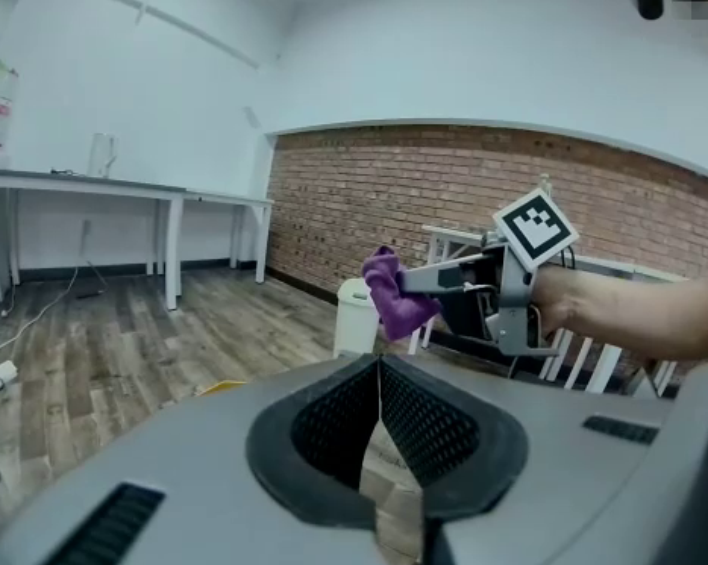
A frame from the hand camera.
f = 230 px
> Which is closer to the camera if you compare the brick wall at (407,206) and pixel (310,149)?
The brick wall at (407,206), by the look of it.
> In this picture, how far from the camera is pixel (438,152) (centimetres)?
126 cm or so.
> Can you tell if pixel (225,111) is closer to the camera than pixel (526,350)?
nope
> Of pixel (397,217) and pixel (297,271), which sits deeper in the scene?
The farther one is pixel (297,271).
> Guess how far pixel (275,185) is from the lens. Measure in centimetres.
Somewhere near 212 cm.
